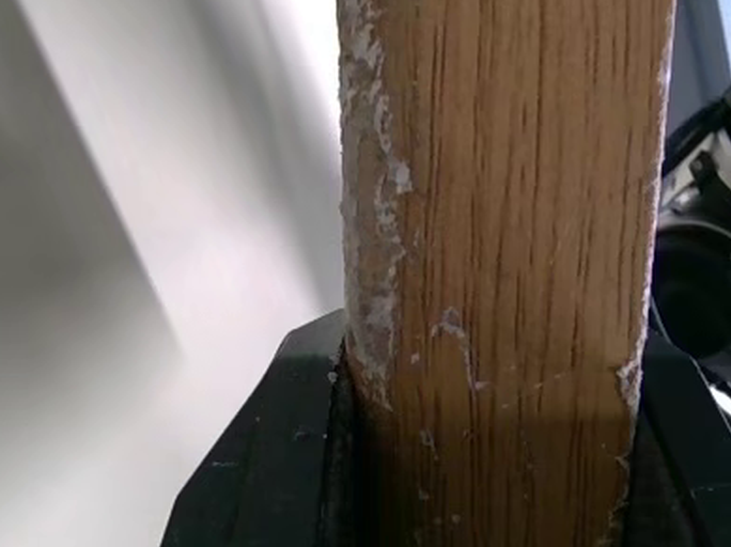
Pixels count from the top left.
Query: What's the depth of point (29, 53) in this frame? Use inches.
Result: about 6.3 inches
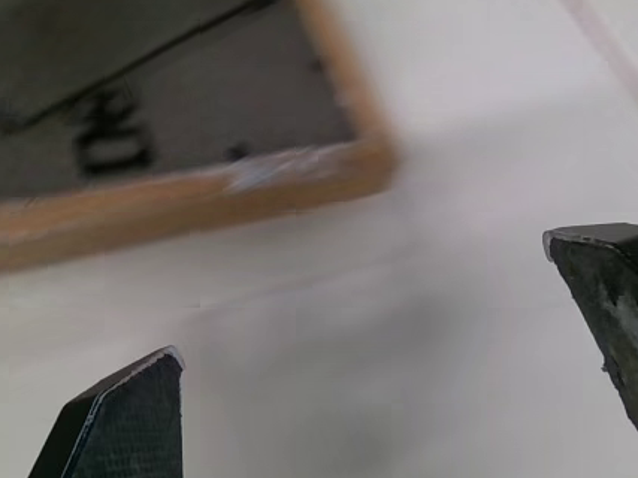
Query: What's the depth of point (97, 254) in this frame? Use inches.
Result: about 5.8 inches
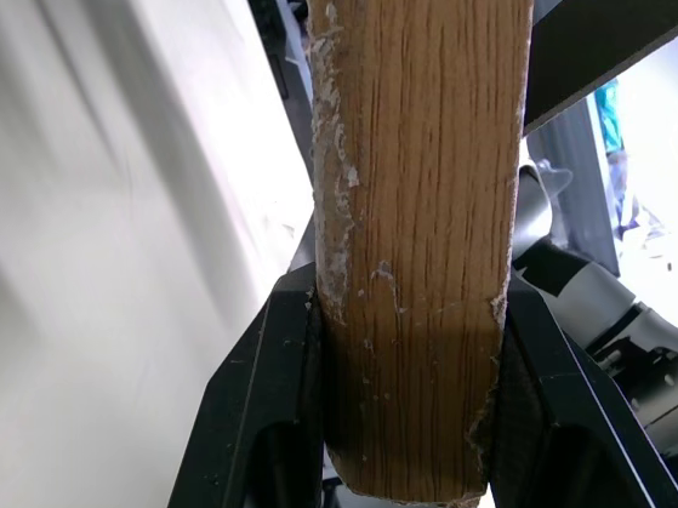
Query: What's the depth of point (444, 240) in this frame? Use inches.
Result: about 2.6 inches
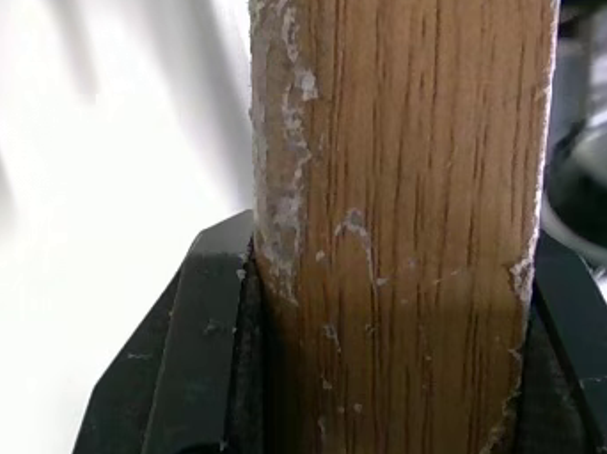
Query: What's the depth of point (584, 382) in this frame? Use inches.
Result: about 2.5 inches
